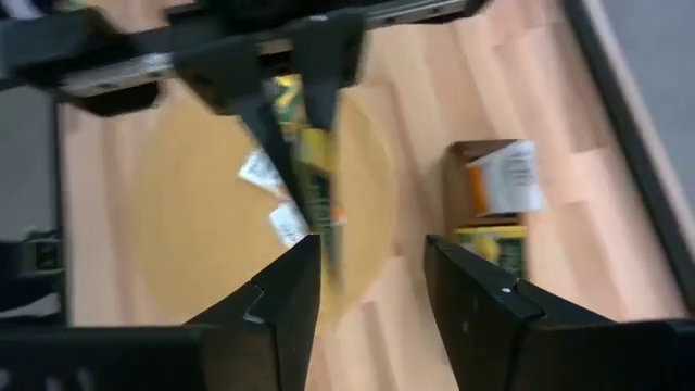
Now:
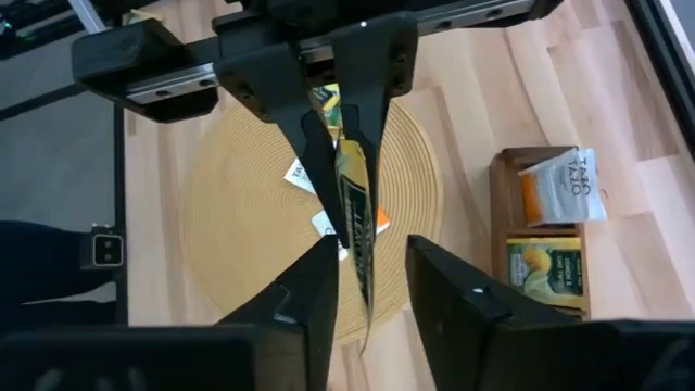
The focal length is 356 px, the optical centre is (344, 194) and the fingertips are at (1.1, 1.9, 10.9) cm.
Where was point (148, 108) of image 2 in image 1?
[91, 101]
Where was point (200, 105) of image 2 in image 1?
[145, 100]
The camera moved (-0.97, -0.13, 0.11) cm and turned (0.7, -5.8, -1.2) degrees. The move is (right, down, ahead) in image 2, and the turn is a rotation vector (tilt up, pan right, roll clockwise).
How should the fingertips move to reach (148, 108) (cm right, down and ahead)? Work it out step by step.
Match in image 1: (91, 101)
Lens distortion: small
Without the rotation = (91, 101) rotated by (-0.7, 5.8, 1.2) degrees = (144, 107)
Shift in x = 144 − 148 = -4 px, too small to triangulate
Estimated depth ≈ 16.2 cm
Right of the camera = (x − centre x) × depth / focal length = (148 − 344) × 16.2 / 356 = -8.9 cm
Down from the camera = (y − centre y) × depth / focal length = (108 − 194) × 16.2 / 356 = -3.9 cm
From the fingertips = (right, down, depth) − fingertips = (-8.9, -3.9, 16.2) − (1.1, 1.9, 10.9) = (-10.0, -5.8, 5.3) cm
Between the fingers? no
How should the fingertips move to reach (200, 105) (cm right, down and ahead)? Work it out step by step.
Match in image 1: (145, 100)
Lens distortion: small
Without the rotation = (145, 100) rotated by (-0.7, 5.8, 1.2) degrees = (192, 106)
Shift in x = 192 − 200 = -8 px, too small to triangulate
Estimated depth ≈ 17.8 cm
Right of the camera = (x − centre x) × depth / focal length = (200 − 344) × 17.8 / 356 = -7.2 cm
Down from the camera = (y − centre y) × depth / focal length = (105 − 194) × 17.8 / 356 = -4.5 cm
From the fingertips = (right, down, depth) − fingertips = (-7.2, -4.5, 17.8) − (1.1, 1.9, 10.9) = (-8.3, -6.4, 6.9) cm
Between the fingers? no
